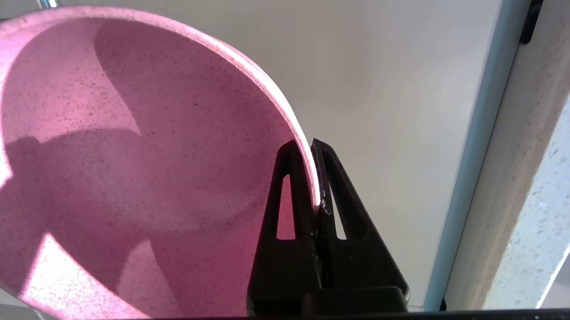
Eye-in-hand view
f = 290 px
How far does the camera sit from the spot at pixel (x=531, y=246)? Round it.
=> About 7 inches from the camera.
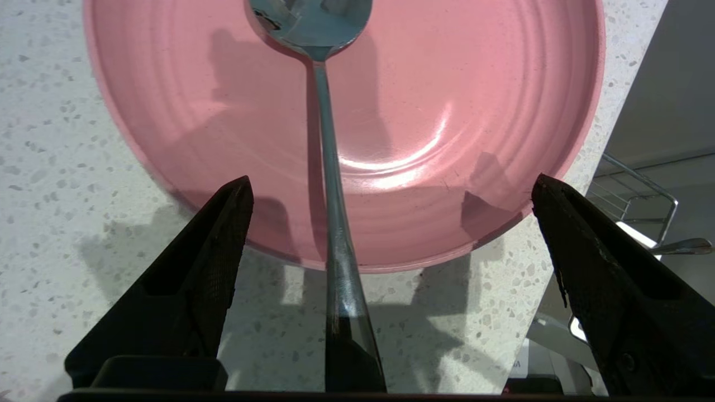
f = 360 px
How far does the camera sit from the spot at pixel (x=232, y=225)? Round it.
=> About 4 inches from the camera.
